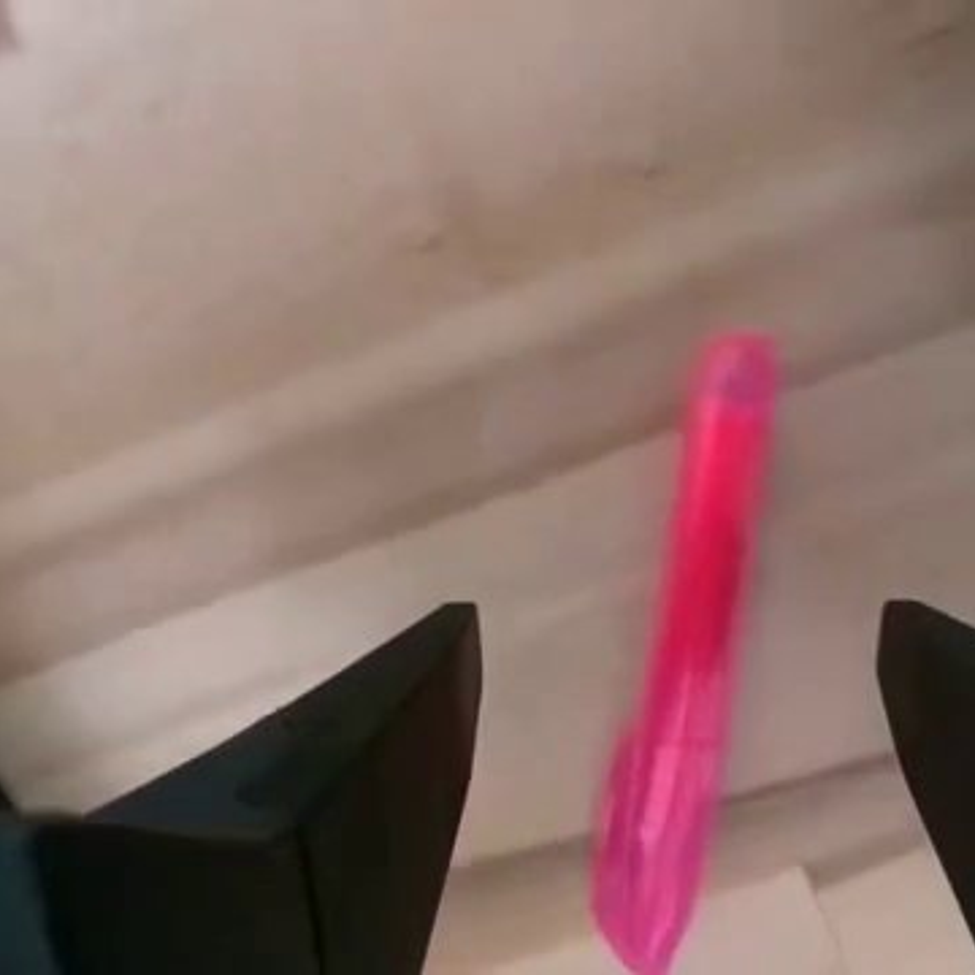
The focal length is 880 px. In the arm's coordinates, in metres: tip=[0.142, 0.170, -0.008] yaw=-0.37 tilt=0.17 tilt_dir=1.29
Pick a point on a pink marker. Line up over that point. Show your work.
Pink marker: at (664, 784)
Going straight down, the gripper lands at: (685, 627)
Error right in the image ≈ -0.003 m
Error up in the image ≈ -0.023 m
Image right, in the arm's axes = (cos(yaw), sin(yaw)) = (cos(-0.37), sin(-0.37)) = (0.932, -0.362)
Image up, in the arm's axes = (-sin(yaw), cos(yaw)) = (0.362, 0.932)
Move = error right * image right + error up * image up = -0.003 * (0.932, -0.362) + (-0.023) * (0.362, 0.932) = (-0.011, -0.020) m
Goal = tip + move = (0.142, 0.170) + (-0.011, -0.020) = (0.131, 0.150) m
Length of the move = sqrt((-0.011)^2 + (-0.020)^2) = 0.023 m
Already lined up (within 0.02 m)? 0.023 >= 0.02, so no
